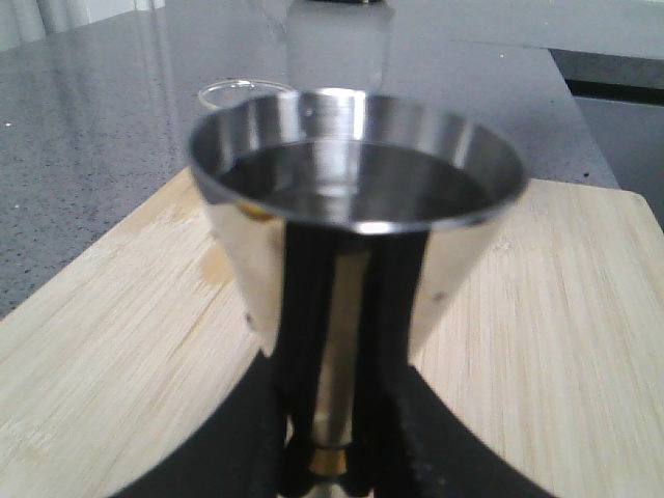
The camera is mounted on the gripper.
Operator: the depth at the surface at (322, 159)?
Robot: 11.1 cm
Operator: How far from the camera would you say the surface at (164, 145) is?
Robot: 39.1 cm
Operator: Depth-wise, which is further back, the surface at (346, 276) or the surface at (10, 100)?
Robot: the surface at (10, 100)
